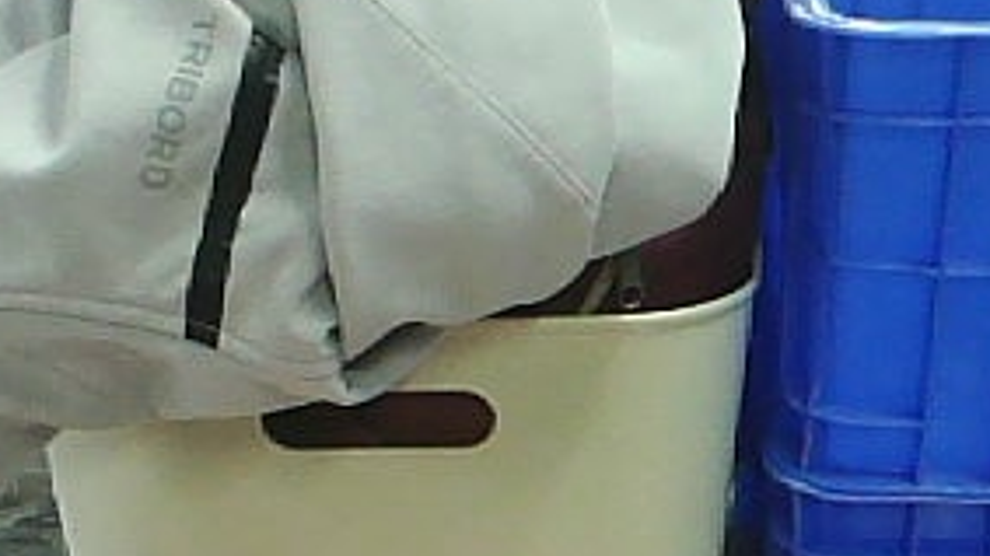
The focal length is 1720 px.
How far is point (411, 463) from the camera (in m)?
0.582
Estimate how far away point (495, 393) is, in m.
0.569
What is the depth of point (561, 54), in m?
0.466
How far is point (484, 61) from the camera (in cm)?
45.5
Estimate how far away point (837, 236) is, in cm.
56.3
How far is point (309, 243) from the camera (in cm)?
44.9
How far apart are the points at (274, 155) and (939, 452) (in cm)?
25.9
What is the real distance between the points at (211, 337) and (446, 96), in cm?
9.0
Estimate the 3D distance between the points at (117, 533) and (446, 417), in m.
0.121
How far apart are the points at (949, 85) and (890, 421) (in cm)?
11.4
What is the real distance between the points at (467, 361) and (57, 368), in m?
0.135
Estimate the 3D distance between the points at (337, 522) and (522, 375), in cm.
8.4
